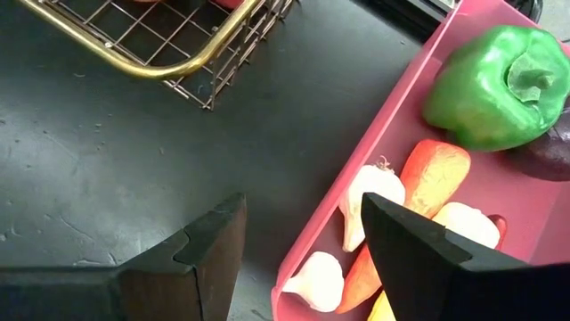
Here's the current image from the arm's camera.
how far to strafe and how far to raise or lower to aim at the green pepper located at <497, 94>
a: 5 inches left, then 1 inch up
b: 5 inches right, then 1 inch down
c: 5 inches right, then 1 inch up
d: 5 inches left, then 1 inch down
c
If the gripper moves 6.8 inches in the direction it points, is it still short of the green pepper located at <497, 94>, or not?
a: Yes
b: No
b
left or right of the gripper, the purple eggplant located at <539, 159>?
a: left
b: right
b
